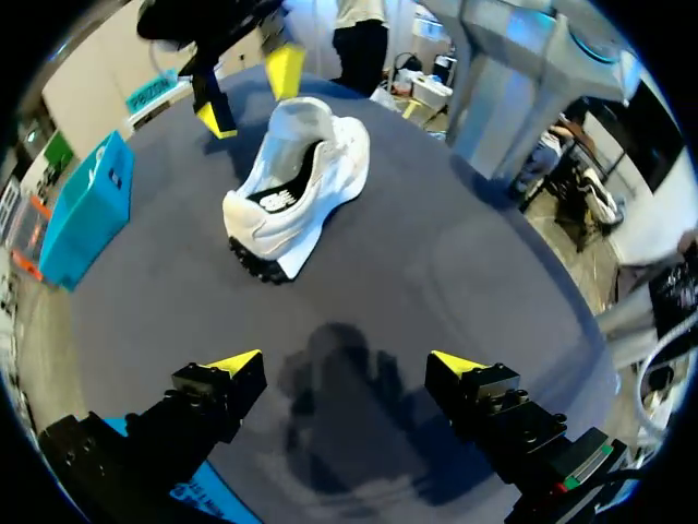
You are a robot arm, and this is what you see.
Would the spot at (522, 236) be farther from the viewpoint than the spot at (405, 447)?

yes

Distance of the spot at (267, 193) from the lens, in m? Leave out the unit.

0.249

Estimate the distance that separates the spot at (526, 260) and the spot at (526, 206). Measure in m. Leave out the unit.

1.062

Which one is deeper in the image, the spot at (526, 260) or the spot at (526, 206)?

spot at (526, 206)

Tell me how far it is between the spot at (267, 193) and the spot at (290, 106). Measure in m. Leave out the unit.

0.105

